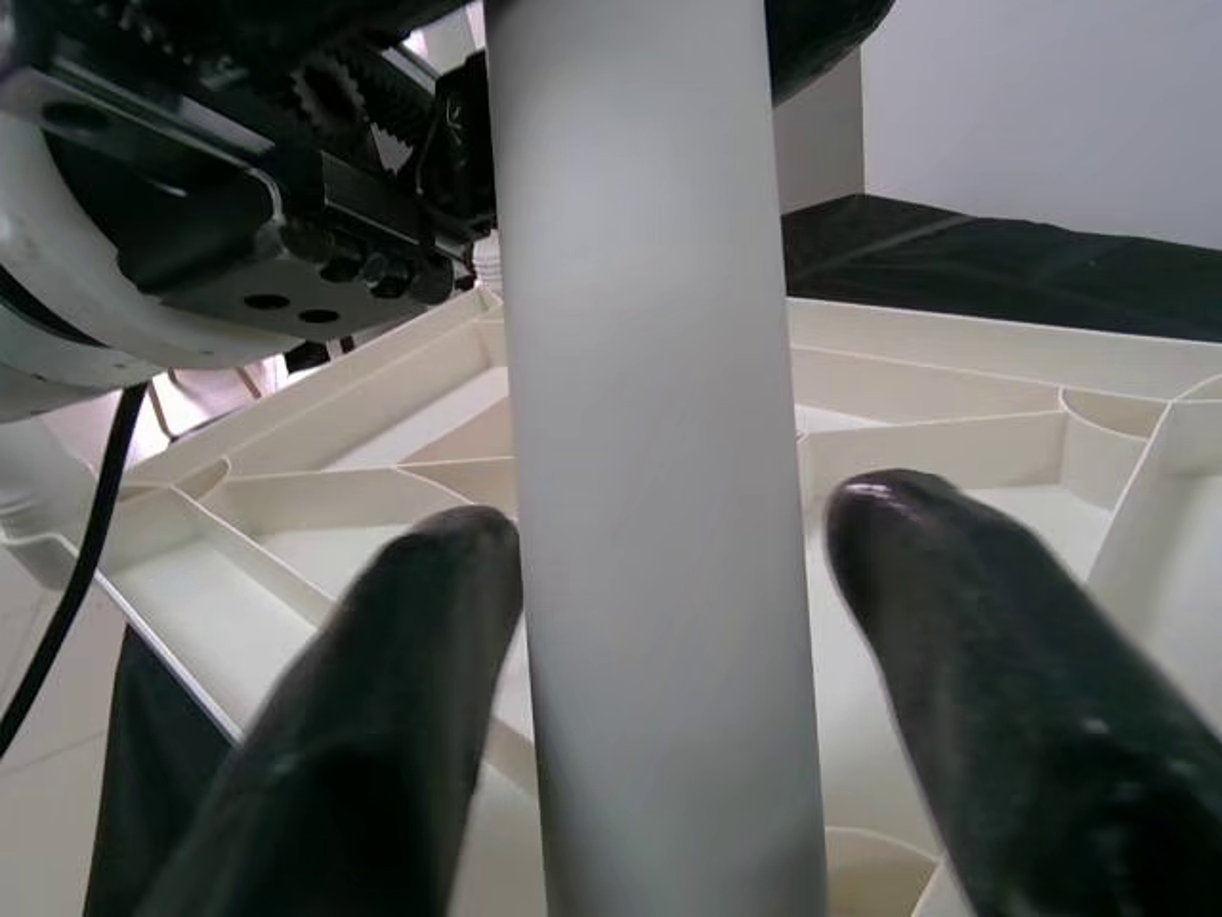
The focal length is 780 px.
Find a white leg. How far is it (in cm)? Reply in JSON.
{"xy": [631, 104], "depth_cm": 8.1}
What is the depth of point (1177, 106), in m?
0.449
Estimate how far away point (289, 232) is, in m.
0.095
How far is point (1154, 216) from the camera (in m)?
0.473
